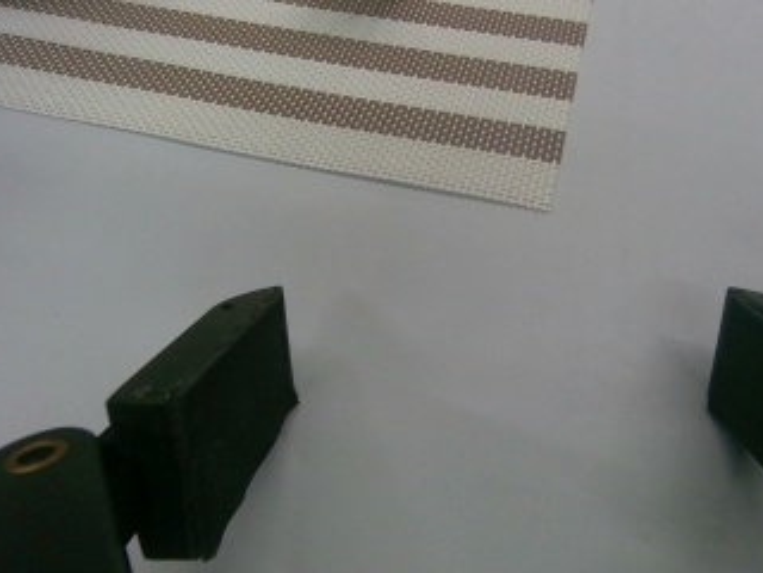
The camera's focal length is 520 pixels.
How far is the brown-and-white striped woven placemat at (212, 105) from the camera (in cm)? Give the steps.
Actual span ≈ 14.8 cm
Edge pixels: (5, 105), (568, 105)
Span in pixels = 568 − 5 = 563 px
Distance = focal length × actual span / span in pixels = 520 × 14.8 / 563 = 13.7 cm
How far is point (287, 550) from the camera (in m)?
0.09
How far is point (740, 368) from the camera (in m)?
0.08
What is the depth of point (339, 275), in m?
0.11
